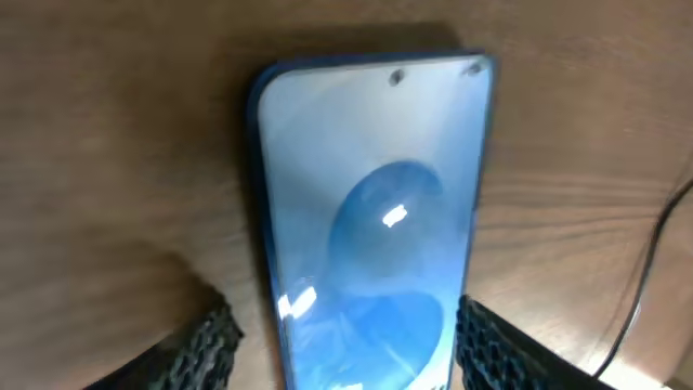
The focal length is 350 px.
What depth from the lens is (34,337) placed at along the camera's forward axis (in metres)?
0.075

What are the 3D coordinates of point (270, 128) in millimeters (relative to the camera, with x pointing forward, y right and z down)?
(75, -17, -14)

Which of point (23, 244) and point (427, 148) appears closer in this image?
point (23, 244)

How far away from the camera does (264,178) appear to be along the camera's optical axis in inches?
3.14

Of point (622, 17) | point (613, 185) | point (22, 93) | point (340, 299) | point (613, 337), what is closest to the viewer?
point (22, 93)

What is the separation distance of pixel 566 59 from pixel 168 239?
0.153 meters

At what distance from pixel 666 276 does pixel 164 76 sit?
462 mm

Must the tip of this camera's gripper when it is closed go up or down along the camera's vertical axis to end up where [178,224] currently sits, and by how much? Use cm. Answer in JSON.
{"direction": "up", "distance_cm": 2.7}

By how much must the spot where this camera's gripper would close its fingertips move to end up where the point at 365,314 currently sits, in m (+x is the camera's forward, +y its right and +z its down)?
(0.015, 0.007, 0.004)

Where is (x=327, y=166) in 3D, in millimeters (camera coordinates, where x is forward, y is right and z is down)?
(86, -5, -7)

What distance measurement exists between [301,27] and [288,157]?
3.0 cm

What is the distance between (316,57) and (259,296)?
6.7cm

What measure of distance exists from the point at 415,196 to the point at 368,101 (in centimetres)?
3.4

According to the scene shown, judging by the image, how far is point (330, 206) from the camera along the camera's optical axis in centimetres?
9.1

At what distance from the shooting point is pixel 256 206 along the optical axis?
91 mm

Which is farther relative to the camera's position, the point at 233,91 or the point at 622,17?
the point at 622,17

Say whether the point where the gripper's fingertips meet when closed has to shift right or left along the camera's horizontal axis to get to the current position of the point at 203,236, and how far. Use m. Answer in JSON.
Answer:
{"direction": "left", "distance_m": 0.035}

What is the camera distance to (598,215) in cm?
20.5

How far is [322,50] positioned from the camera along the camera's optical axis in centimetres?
8.5

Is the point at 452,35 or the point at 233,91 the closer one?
the point at 233,91

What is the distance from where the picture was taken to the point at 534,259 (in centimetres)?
18.2

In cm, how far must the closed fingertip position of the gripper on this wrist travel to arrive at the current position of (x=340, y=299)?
0.9

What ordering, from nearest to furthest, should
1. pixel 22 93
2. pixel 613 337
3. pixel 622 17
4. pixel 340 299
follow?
1. pixel 22 93
2. pixel 340 299
3. pixel 622 17
4. pixel 613 337

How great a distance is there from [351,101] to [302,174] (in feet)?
0.068

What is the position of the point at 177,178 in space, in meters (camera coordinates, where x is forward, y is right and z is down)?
(0.078, -0.038, -0.004)

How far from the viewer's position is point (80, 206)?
0.071 metres

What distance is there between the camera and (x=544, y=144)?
0.149 meters
